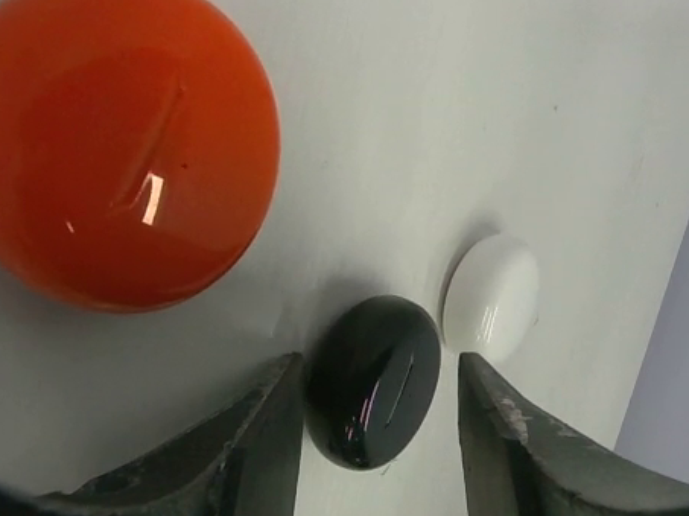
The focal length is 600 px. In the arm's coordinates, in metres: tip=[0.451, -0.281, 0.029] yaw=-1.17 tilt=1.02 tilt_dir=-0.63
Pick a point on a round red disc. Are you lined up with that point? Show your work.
Round red disc: at (113, 140)
Going straight down, the gripper lands at: (378, 364)
Gap right in the picture: about -0.061 m
Gap up in the picture: about 0.065 m
Picture right, in the arm's axes = (cos(yaw), sin(yaw)) = (cos(-1.17), sin(-1.17)) = (0.390, -0.921)
Picture up, in the arm's axes = (-sin(yaw), cos(yaw)) = (0.921, 0.390)
Move = gap right * picture right + gap up * picture up = -0.061 * (0.390, -0.921) + 0.065 * (0.921, 0.390) = (0.036, 0.082) m
Goal = tip + move = (0.451, -0.281) + (0.036, 0.082) = (0.487, -0.199) m
Length of the move = sqrt(0.036^2 + 0.082^2) = 0.090 m
Lined up (within 0.02 m)? 0.090 >= 0.02, so no
